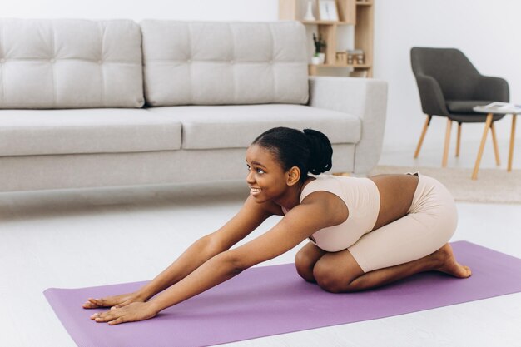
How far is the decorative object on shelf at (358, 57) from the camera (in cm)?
529.7
